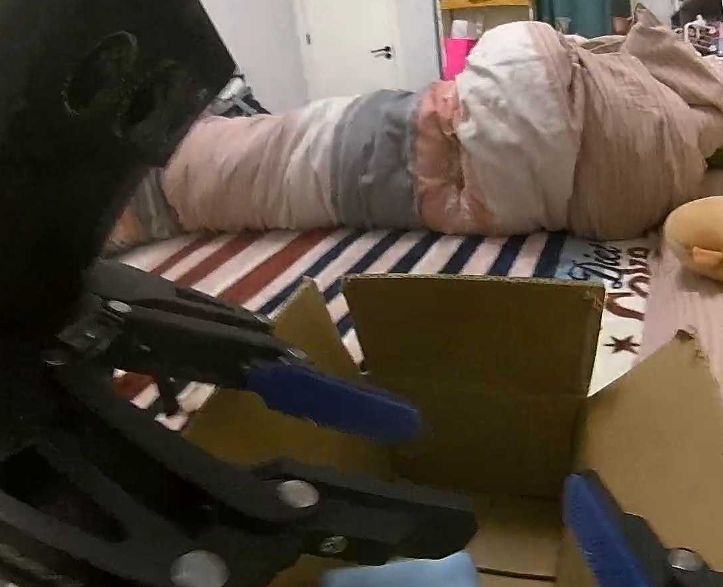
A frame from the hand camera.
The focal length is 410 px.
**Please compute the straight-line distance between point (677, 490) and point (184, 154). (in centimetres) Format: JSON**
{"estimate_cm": 94.2}

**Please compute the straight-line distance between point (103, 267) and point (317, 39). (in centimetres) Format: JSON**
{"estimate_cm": 374.9}

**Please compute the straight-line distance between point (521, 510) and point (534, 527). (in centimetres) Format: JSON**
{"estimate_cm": 1.7}

